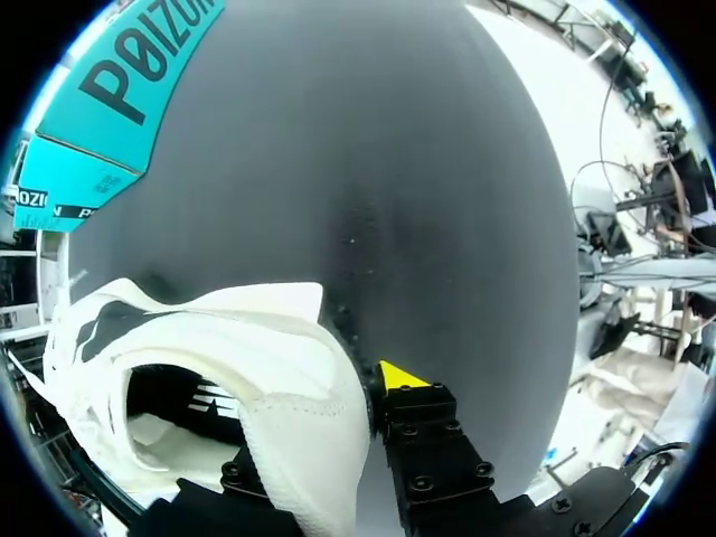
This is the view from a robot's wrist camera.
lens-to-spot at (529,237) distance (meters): 0.14
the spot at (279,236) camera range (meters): 0.15
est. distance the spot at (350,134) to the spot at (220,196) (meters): 0.11
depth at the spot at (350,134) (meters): 0.15
